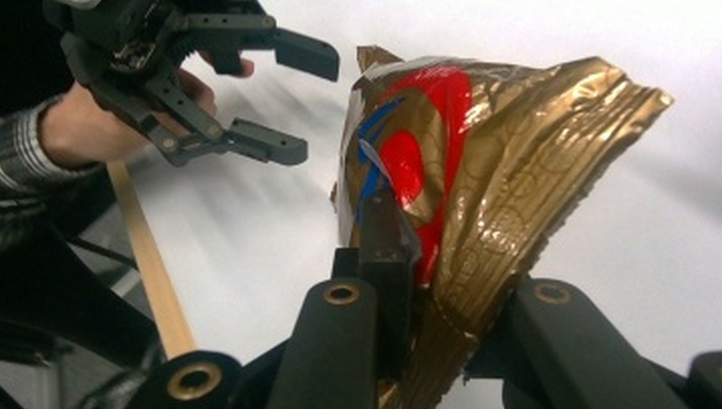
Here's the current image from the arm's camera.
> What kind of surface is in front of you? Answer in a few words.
A plain white surface with a wooden edge
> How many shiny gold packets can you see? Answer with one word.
One
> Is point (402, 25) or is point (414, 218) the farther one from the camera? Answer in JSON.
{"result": "point (402, 25)"}
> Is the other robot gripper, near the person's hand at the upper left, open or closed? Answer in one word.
Open
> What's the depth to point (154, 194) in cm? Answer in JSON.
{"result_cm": 34.1}
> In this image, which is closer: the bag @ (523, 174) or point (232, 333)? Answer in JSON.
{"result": "bag @ (523, 174)"}
